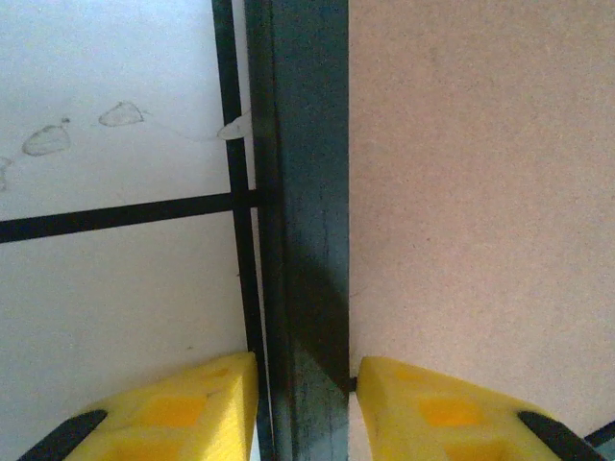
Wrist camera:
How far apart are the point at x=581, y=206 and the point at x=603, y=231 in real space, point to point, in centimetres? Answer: Straight line: 1.9 centimetres.
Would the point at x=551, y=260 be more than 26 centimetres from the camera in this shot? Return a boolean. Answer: False
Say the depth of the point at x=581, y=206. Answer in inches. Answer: 5.1 inches or so.
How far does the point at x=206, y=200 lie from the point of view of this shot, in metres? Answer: Around 0.077 metres.
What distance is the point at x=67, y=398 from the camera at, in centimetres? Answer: Roughly 7.6 centimetres from the viewpoint.
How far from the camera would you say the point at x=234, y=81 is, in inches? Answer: 2.9 inches.
